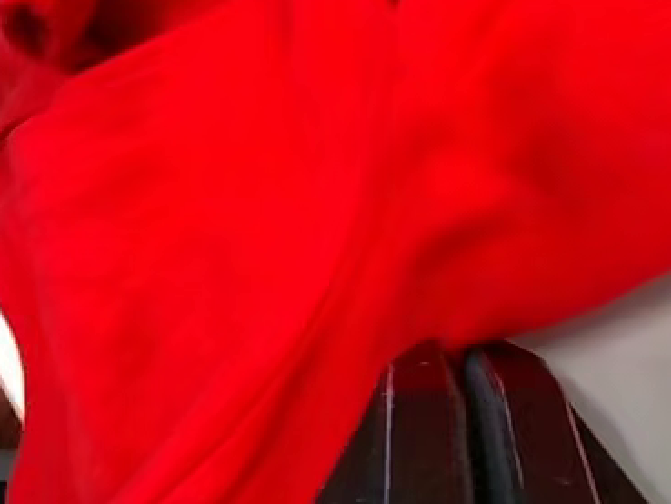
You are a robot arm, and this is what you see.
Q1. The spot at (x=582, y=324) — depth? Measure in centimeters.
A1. around 8.9 cm

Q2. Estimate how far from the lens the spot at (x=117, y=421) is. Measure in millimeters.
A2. around 136 mm

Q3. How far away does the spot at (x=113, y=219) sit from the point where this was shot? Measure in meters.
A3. around 0.150 m

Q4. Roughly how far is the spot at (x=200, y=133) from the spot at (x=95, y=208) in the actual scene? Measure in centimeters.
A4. around 2.8 cm

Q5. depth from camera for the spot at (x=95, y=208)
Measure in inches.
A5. around 6.0 in

